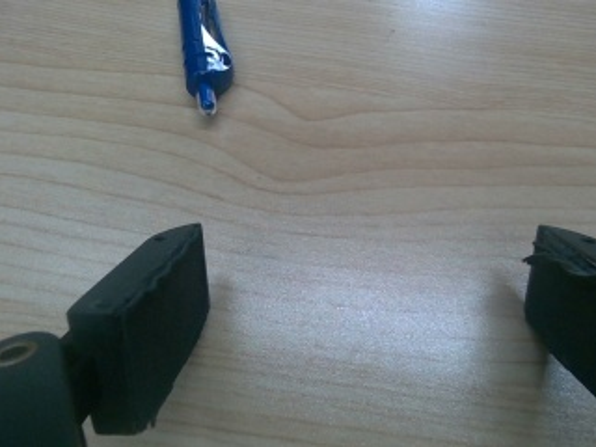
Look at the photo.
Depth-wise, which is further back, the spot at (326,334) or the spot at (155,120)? the spot at (155,120)
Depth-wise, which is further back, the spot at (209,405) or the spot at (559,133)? the spot at (559,133)
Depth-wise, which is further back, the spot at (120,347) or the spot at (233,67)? the spot at (233,67)
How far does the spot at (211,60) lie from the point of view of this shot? 138 millimeters
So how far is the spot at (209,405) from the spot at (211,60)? 106 millimeters
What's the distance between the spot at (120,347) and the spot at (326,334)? 52 millimeters
